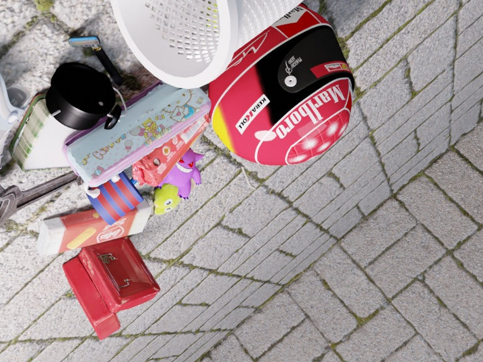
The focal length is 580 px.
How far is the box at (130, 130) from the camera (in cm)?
84.0
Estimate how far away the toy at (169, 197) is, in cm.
122.5
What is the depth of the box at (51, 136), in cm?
87.2
